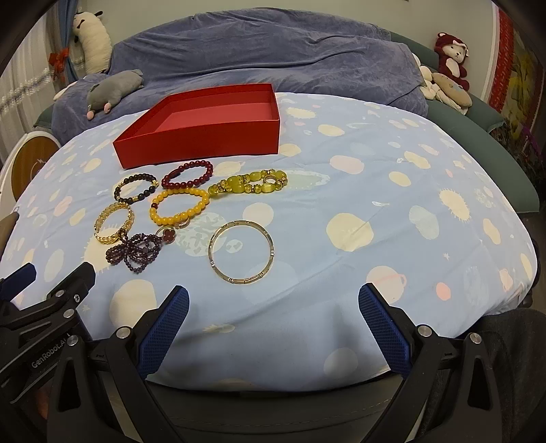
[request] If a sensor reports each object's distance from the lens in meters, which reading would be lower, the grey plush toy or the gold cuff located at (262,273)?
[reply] the gold cuff
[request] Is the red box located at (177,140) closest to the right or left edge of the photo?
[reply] left
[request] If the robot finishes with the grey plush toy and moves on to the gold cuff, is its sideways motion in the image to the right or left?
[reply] right
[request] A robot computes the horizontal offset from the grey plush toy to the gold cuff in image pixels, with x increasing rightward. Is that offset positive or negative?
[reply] positive
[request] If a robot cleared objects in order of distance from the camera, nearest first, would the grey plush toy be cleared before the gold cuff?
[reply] no
